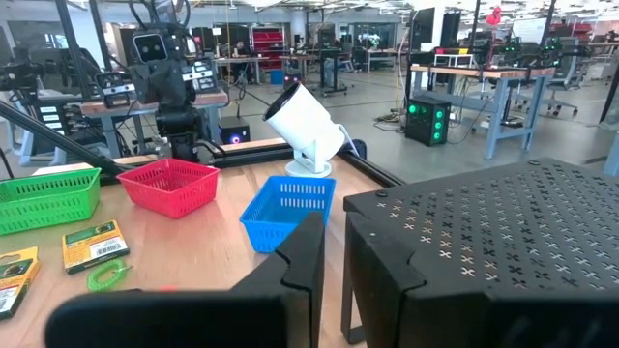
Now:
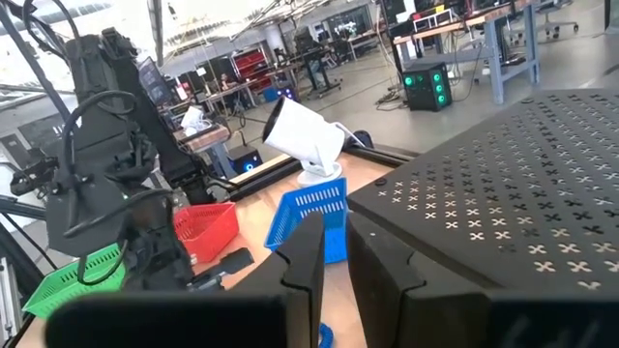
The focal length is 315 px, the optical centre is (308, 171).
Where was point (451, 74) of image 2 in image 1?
[452, 116]
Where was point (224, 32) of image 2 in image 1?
[252, 2]
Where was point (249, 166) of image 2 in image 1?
[235, 139]
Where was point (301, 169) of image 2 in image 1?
[291, 158]
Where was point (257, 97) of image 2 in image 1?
[264, 75]
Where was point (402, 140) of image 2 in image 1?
[390, 162]
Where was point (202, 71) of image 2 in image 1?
[218, 31]
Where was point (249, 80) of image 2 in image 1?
[260, 56]
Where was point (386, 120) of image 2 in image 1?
[380, 138]
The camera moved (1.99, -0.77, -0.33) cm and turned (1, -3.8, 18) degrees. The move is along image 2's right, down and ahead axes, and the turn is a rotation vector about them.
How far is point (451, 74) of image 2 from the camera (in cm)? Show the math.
Same point in image 1: (452, 116)
Lens distortion: small
With the camera's turn undone = (452, 116) rotated by (-1, 3.8, -18) degrees = (453, 74)
Shift in x = 453 - 451 = 2 px, too small to triangulate
Estimated depth ≈ 367.5 cm
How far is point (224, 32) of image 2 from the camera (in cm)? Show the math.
Same point in image 1: (252, 2)
Lens distortion: small
With the camera's turn undone = (252, 2) rotated by (-1, 3.8, -18) degrees = (226, 33)
Shift in x = 226 - 224 = 2 px, too small to triangulate
Estimated depth ≈ 441.7 cm
